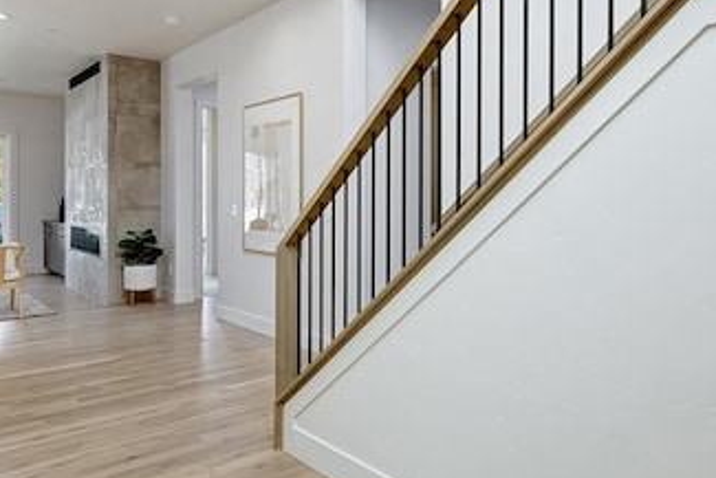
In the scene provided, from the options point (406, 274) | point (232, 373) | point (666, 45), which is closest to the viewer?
point (666, 45)

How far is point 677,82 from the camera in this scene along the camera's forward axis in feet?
4.52

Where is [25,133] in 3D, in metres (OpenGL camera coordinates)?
(-5.26, 1.73, -9.92)

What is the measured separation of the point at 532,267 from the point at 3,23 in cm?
610

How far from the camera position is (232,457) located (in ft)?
9.48

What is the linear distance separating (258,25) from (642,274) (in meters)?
4.70

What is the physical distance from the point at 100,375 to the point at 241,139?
2.41 metres

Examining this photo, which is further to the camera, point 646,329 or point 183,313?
point 183,313

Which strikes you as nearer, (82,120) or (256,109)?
(256,109)

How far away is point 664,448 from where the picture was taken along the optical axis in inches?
57.6

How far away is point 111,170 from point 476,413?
5932 millimetres

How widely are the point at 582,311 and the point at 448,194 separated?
2.13 metres

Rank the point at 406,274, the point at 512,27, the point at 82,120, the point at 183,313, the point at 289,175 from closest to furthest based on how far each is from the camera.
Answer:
the point at 406,274 → the point at 512,27 → the point at 289,175 → the point at 183,313 → the point at 82,120

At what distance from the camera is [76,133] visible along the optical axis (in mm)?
7896

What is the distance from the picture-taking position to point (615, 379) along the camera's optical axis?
155 cm

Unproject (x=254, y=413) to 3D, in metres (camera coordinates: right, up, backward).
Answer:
(-0.55, -0.95, -3.44)

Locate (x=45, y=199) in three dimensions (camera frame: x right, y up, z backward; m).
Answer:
(-5.02, 0.69, -10.12)

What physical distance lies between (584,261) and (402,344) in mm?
851

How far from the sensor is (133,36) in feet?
20.4

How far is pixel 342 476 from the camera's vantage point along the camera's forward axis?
8.41 ft

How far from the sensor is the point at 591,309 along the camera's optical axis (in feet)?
5.25

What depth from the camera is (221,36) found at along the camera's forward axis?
5.98 metres

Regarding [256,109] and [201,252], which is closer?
[256,109]
